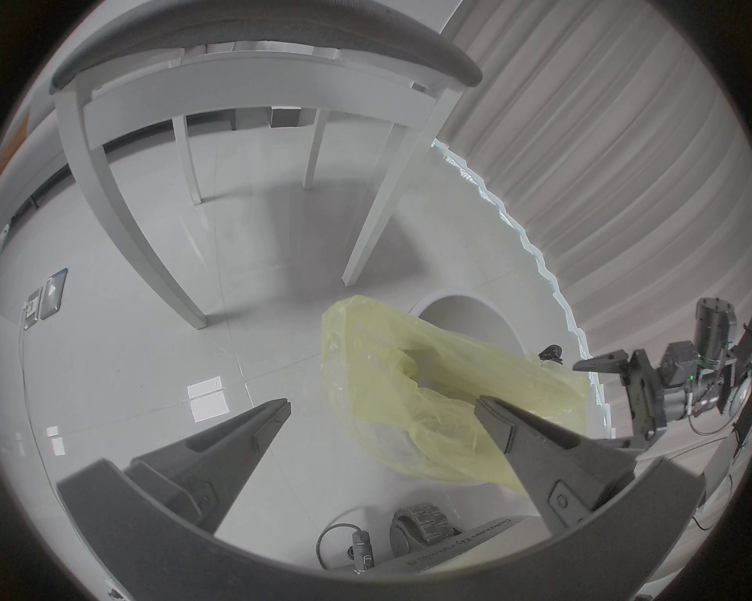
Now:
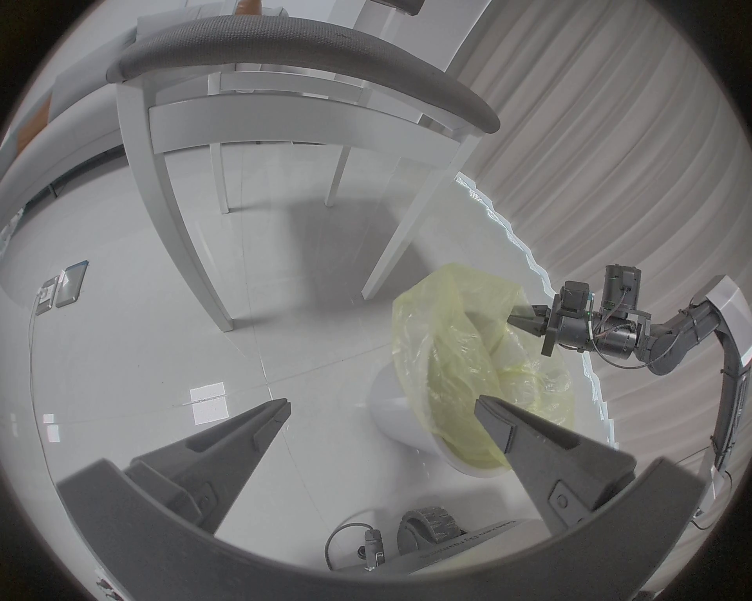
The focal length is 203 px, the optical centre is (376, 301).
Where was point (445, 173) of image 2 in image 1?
[421, 136]
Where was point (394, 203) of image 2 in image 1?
[379, 182]
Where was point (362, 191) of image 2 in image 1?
[344, 172]
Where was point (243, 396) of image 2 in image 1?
[220, 396]
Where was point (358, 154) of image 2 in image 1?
[341, 134]
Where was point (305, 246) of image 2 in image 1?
[282, 232]
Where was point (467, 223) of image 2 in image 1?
[458, 202]
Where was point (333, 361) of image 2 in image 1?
[313, 354]
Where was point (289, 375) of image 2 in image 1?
[267, 372]
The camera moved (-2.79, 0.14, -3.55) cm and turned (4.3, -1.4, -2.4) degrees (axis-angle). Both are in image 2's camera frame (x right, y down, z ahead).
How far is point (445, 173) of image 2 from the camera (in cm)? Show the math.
In image 1: (421, 136)
Lens distortion: too large to triangulate
Estimated depth: about 23.5 cm
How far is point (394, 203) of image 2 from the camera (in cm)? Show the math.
In image 1: (379, 182)
Lens distortion: too large to triangulate
Estimated depth: about 80.0 cm
